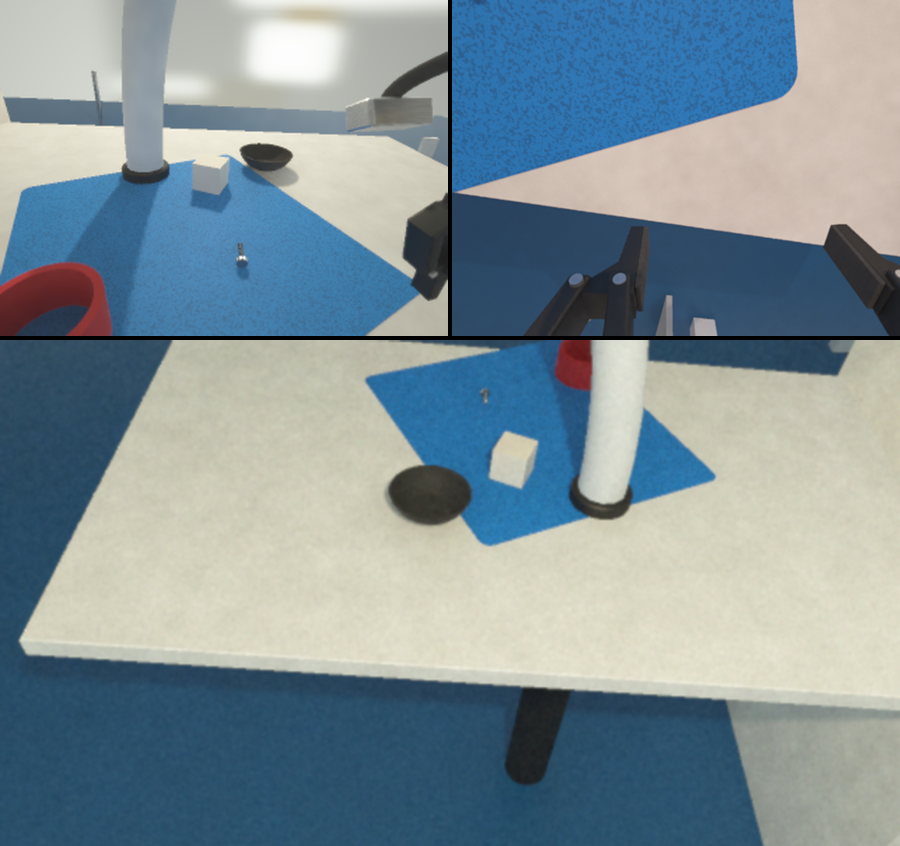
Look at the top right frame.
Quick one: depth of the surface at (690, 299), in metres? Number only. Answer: 1.398
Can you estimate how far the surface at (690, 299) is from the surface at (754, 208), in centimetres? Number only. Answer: 137.0
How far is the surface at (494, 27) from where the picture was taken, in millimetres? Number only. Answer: 151
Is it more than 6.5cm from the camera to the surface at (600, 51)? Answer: Yes
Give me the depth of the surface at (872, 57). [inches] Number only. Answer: 6.5
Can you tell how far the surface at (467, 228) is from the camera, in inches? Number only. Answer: 45.1
